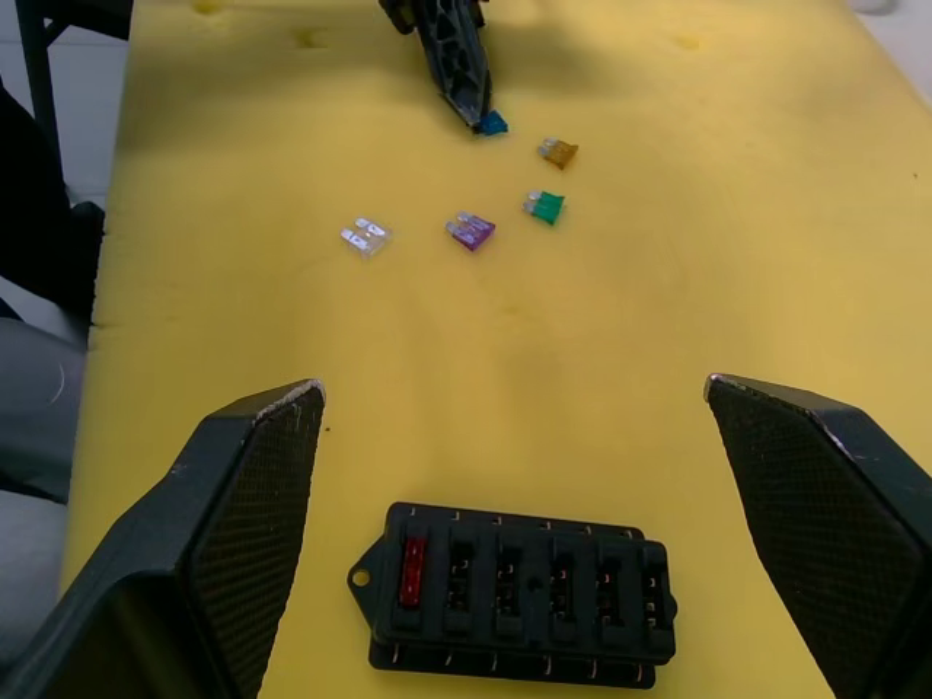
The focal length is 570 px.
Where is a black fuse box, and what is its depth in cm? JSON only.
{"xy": [517, 591], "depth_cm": 17.0}
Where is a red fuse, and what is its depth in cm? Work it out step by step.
Position in the image: (414, 570)
Edges: (408, 608), (416, 537)
Size in the image = sqrt((416 - 408)^2 + (608 - 537)^2) = 71 px
Physical size: about 2.0 cm
Distance from the camera = focal length * physical size / size in the image = 570 * 2.0 / 71 = 16.1 cm
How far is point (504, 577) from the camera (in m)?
0.173
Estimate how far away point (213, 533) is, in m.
0.060
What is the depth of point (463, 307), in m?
0.245
